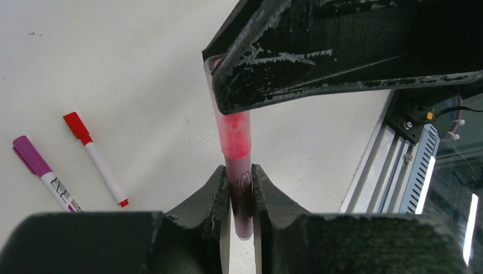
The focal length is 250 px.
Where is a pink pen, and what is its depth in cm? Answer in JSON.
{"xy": [232, 123], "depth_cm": 9.6}
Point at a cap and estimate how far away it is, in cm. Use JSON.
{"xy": [27, 153], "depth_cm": 22.2}
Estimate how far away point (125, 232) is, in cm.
3.2
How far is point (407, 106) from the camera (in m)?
0.421
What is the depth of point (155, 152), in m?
0.268
